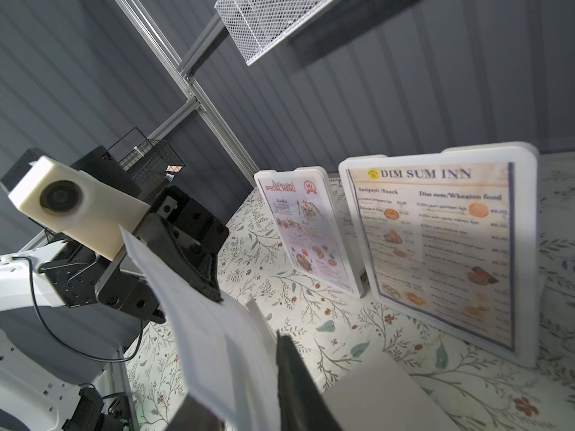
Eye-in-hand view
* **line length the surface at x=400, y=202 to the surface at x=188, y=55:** 70 cm.
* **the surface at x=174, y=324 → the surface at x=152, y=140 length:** 79 cm.
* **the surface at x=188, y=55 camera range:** 67 cm.
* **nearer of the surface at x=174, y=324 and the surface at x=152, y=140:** The surface at x=174, y=324.
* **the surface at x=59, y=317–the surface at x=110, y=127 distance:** 52 cm.
